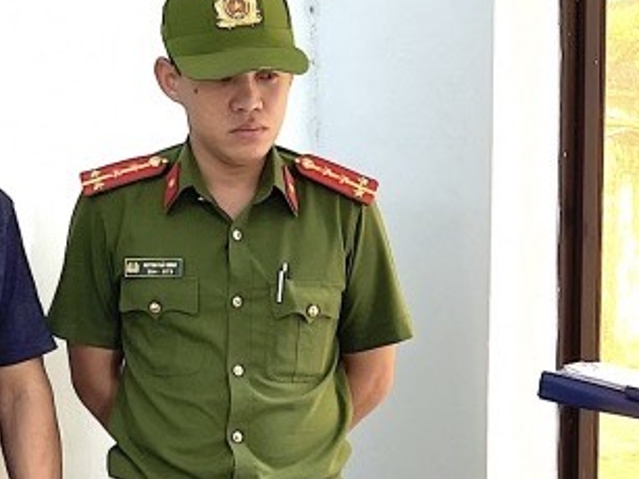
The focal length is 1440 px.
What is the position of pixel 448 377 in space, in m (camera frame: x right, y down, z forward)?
(0.25, 0.27, 2.75)

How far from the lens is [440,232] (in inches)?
109

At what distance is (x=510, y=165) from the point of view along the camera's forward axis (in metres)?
2.70

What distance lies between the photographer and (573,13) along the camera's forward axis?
2770mm

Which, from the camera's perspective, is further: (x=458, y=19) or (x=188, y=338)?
(x=458, y=19)

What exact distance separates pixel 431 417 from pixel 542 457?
232mm

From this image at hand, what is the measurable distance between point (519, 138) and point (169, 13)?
77 centimetres

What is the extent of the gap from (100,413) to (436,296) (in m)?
0.74

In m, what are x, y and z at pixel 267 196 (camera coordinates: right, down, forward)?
(-0.08, -0.07, 2.30)

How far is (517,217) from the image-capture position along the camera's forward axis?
2719 mm

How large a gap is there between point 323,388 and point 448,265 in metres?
0.54

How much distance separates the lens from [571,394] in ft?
5.66

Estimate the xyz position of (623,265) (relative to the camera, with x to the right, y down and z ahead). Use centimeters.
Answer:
(58, 5, 273)

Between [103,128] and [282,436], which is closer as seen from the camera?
[282,436]

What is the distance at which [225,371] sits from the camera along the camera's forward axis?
2.23 metres

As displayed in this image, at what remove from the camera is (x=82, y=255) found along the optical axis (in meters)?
2.31

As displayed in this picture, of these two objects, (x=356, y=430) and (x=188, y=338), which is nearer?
(x=188, y=338)

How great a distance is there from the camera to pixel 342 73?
9.68 ft

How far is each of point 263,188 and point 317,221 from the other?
11 cm

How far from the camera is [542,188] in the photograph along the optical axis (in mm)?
2759

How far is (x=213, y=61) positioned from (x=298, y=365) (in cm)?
49
